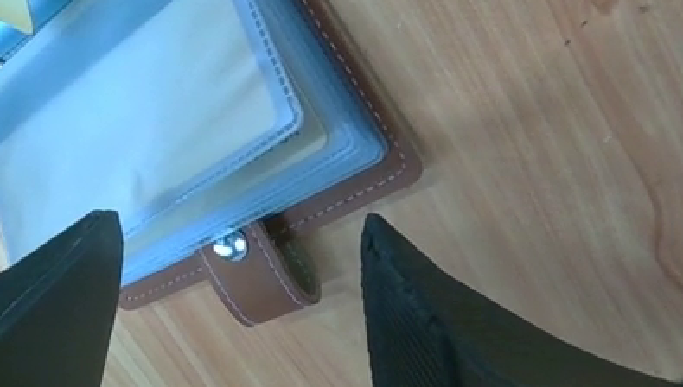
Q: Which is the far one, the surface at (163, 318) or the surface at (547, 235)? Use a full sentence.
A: Out of the surface at (163, 318) and the surface at (547, 235), the one further from the camera is the surface at (163, 318).
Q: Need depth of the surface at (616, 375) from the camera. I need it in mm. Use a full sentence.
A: The estimated depth of the surface at (616, 375) from the camera is 79 mm.
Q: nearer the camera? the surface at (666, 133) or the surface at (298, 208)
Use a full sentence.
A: Of the surface at (666, 133) and the surface at (298, 208), the lower depth value goes to the surface at (666, 133).
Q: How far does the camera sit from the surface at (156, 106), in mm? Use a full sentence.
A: The camera is separated from the surface at (156, 106) by 155 mm.
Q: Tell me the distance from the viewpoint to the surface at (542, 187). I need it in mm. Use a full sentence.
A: The surface at (542, 187) has a depth from the camera of 168 mm.
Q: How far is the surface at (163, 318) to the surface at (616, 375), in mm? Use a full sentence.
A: Measured in 3D, the distance from the surface at (163, 318) to the surface at (616, 375) is 162 mm.
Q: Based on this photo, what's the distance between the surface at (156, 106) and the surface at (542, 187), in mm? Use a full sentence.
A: The distance of the surface at (156, 106) from the surface at (542, 187) is about 86 mm.
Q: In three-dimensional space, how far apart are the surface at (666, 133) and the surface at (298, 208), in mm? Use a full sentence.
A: Taking depth into account, the surface at (666, 133) and the surface at (298, 208) are 82 mm apart.
